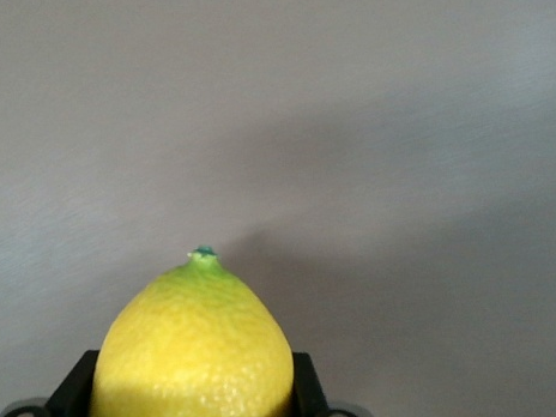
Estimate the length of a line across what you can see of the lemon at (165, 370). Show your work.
True size ≈ 5.4 cm
Edges: (96, 370), (292, 370)
Size in pixels = 292 - 96 = 196 px
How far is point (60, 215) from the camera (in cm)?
20.4
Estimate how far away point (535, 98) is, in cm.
19.8
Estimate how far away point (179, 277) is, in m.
0.138
